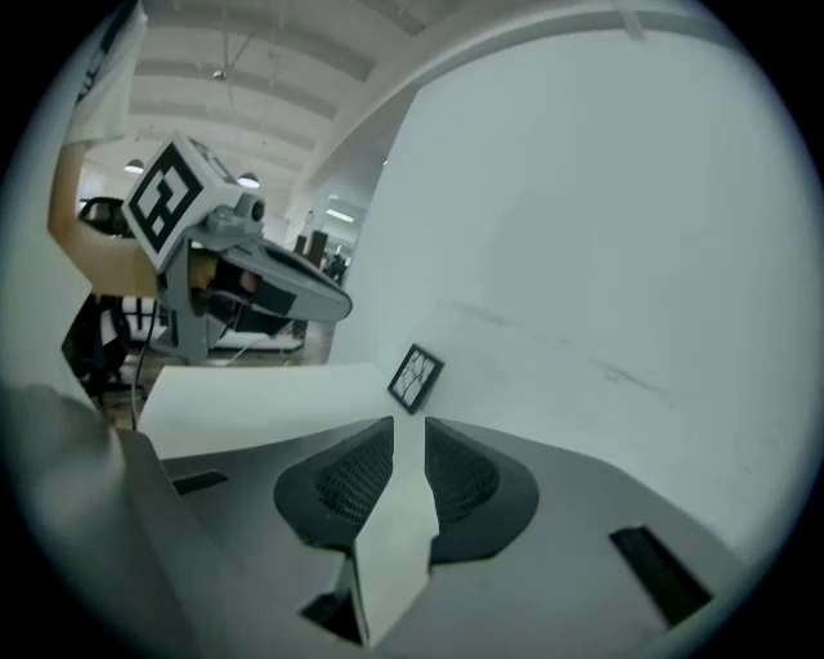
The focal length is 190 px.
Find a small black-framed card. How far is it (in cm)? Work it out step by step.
Position in the image: (415, 379)
Edges: (399, 401), (429, 353)
Apparent size = sqrt((429 - 399)**2 + (401 - 353)**2) = 57 px
Real size ~ 14.7 cm
Depth = focal length * real size / apparent size = 190 * 14.7 / 57 = 49.0 cm
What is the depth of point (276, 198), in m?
3.62
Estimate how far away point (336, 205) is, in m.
3.96
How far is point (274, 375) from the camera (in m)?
0.41
